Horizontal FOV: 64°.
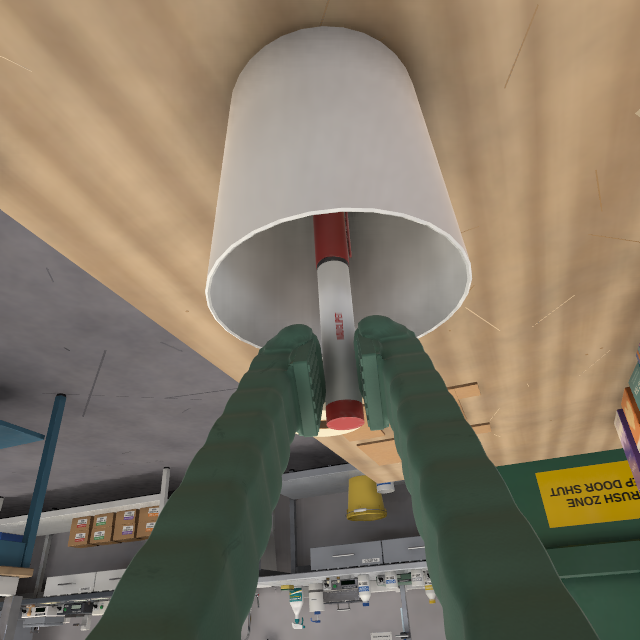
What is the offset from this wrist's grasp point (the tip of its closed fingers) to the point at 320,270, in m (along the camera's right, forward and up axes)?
(-0.009, 0.034, 0.047)

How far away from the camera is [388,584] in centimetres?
303.7

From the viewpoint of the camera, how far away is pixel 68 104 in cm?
28.5

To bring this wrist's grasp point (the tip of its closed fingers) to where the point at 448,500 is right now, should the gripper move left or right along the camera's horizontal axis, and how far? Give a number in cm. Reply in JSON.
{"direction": "right", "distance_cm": 1.7}

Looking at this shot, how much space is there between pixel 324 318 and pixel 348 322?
0.012m

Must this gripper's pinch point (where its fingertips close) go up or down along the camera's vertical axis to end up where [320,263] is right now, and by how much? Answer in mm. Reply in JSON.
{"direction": "up", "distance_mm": 51}

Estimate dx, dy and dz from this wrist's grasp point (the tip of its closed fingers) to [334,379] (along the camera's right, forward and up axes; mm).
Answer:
(-2, -2, -6)

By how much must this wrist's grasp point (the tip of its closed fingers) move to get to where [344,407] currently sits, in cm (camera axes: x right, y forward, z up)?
(0.2, -1.0, -1.7)

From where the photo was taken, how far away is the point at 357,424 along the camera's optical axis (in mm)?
229

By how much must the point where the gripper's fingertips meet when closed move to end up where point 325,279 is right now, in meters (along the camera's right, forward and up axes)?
(-0.006, 0.028, 0.042)

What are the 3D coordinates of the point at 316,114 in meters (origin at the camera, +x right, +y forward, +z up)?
(-0.001, 0.214, 0.086)

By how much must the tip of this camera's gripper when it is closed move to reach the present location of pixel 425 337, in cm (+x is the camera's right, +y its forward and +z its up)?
(10.4, 31.0, 0.3)

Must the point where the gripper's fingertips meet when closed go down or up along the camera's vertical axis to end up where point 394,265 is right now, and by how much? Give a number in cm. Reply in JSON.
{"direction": "up", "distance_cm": 5.3}

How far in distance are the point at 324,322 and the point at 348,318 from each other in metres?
0.012

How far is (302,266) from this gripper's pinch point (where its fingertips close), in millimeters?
95

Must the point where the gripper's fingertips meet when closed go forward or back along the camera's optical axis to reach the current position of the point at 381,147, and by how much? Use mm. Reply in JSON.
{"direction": "back", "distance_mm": 27}

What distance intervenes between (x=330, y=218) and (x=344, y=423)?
11.5cm

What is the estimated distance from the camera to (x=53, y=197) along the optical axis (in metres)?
0.344

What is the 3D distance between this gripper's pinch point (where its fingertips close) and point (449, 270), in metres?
0.074

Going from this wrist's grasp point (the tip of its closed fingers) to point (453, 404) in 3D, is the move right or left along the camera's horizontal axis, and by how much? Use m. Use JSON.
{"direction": "right", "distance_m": 0.029}
